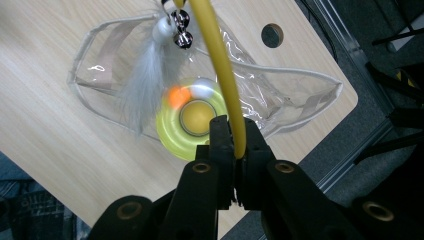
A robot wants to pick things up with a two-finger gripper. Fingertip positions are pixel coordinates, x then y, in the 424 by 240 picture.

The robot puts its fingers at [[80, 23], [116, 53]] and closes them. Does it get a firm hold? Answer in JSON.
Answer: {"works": true}

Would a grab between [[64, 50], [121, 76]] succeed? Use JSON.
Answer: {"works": true}

